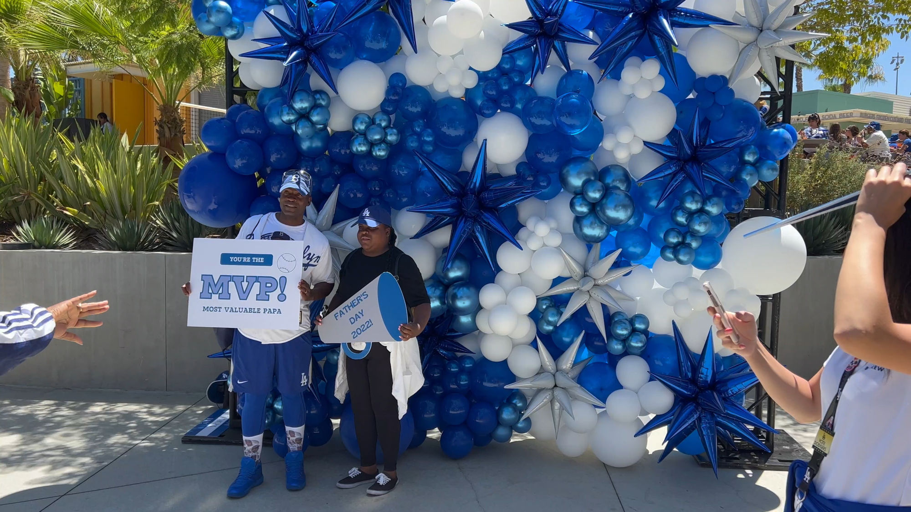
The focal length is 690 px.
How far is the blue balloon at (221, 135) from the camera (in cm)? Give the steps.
Endpoints: (200, 135), (237, 135)
Actual size: about 24.3 cm
Size in the image = 237 - 200 = 37 px
Depth = focal length * actual size / size in the image = 690 * 24.3 / 37 = 453.2 cm
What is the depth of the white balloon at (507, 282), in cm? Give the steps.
Endpoints: (500, 270), (517, 286)
Actual size: about 14.9 cm
Size in the image = sqrt((517 - 500)^2 + (286 - 270)^2) = 23 px
Depth = focal length * actual size / size in the image = 690 * 14.9 / 23 = 447.0 cm
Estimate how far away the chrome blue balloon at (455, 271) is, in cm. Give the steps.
Endpoints: (435, 270), (470, 270)
Actual size: about 22.4 cm
Size in the image = 470 - 435 = 35 px
Depth = focal length * actual size / size in the image = 690 * 22.4 / 35 = 441.6 cm
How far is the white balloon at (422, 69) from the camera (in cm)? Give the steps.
Endpoints: (425, 48), (425, 86)
Actual size: about 23.8 cm
Size in the image = 86 - 48 = 38 px
Depth = focal length * actual size / size in the image = 690 * 23.8 / 38 = 432.2 cm
